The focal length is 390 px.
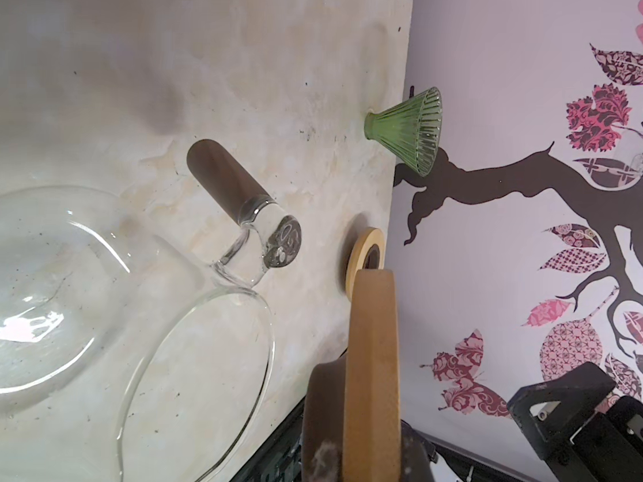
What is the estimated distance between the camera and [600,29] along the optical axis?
1.592ft

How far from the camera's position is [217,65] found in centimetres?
26.3

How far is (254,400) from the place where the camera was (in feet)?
1.25

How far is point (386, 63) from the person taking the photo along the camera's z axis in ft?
1.63

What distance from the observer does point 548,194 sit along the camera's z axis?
0.56 meters

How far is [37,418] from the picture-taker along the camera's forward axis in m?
0.21

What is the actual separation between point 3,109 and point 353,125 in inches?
13.07

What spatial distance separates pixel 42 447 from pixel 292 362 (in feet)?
0.82

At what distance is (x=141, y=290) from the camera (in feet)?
0.81

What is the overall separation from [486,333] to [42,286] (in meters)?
0.65

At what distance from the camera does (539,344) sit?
2.027 ft

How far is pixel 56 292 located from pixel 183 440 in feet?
0.52

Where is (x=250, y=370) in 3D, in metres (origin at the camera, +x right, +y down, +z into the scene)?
(-0.063, 0.112, 0.364)

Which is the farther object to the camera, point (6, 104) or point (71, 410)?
point (71, 410)

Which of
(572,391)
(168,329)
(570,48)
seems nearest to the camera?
(572,391)

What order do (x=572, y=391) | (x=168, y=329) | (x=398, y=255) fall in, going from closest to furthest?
(x=572, y=391)
(x=168, y=329)
(x=398, y=255)

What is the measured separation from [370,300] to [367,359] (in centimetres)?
1.7

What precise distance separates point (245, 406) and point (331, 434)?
287 mm

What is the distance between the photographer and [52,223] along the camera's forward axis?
198mm

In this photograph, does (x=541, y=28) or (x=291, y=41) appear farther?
(x=541, y=28)

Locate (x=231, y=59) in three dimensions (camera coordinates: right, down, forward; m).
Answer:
(-0.059, -0.114, 0.273)

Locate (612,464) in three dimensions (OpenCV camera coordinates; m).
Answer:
(0.175, 0.126, 0.210)
